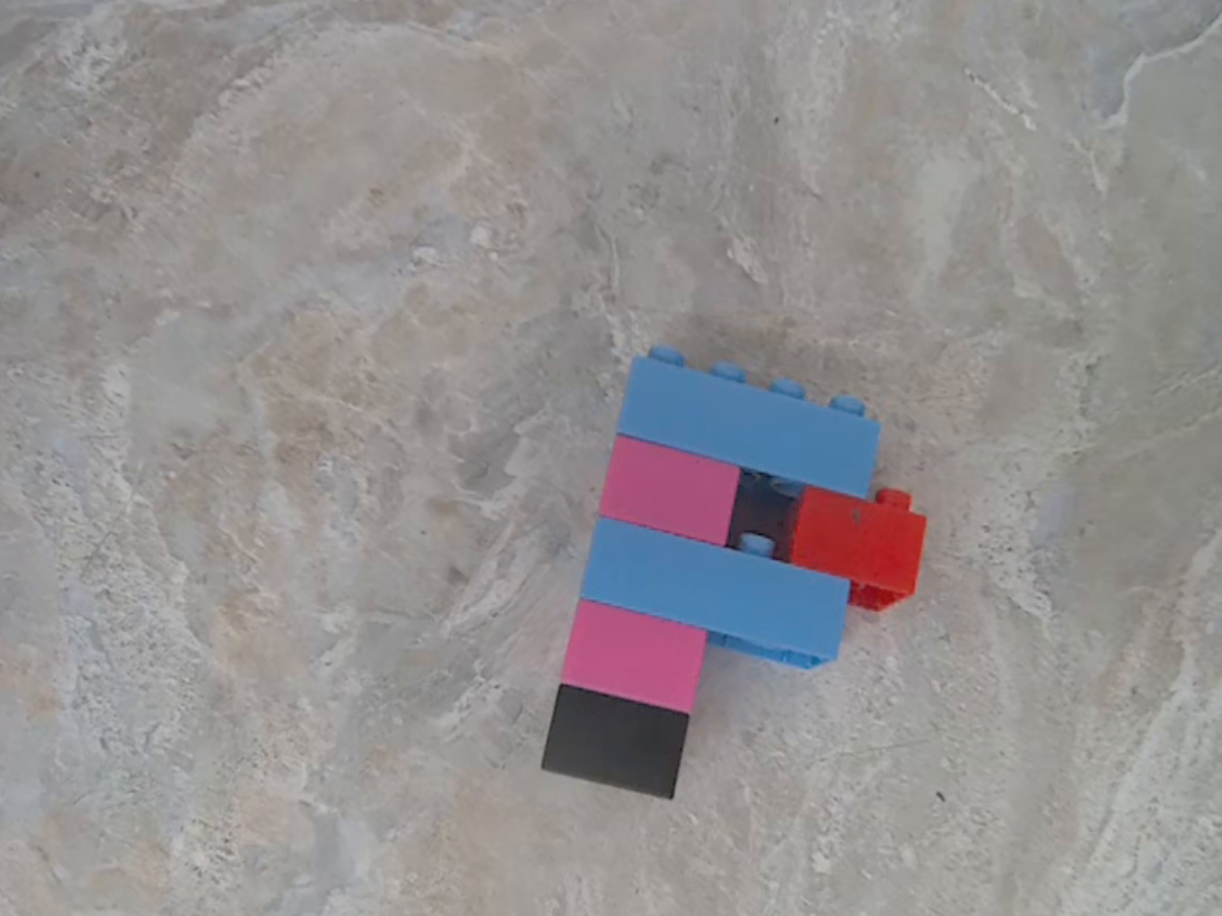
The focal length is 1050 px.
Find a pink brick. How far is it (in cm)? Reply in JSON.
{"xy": [632, 653], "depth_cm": 25.0}
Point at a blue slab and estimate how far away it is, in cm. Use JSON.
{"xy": [757, 601], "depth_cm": 25.5}
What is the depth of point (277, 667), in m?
0.27
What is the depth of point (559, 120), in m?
0.30
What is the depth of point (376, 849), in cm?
26.7
